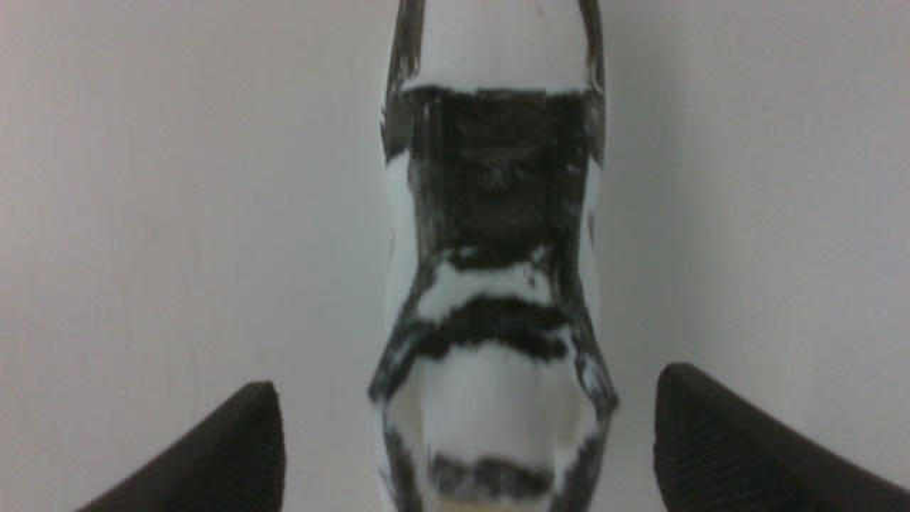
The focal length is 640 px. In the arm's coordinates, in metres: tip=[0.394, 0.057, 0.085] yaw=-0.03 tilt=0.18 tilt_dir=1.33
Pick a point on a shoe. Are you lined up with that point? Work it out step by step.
Shoe: pixel (494, 242)
Going straight down, the gripper lands at: (477, 424)
Gap right in the picture ≈ 0.005 m
Gap up in the picture ≈ 0.031 m
Picture right, in the arm's axes = (cos(yaw), sin(yaw)) = (cos(-0.03), sin(-0.03)) = (1.000, -0.030)
Picture up, in the arm's axes = (-sin(yaw), cos(yaw)) = (0.030, 1.000)
Move = gap right × picture right + gap up × picture up = 0.005 × (1.000, -0.030) + 0.031 × (0.030, 1.000) = (0.006, 0.031) m
New position = tip + move = (0.394, 0.057) + (0.006, 0.031) = (0.400, 0.088) m
Length of the move = √(0.006² + 0.031²) = 0.032 m
Lined up (within 0.02 m)? 0.032 ≥ 0.02, so no
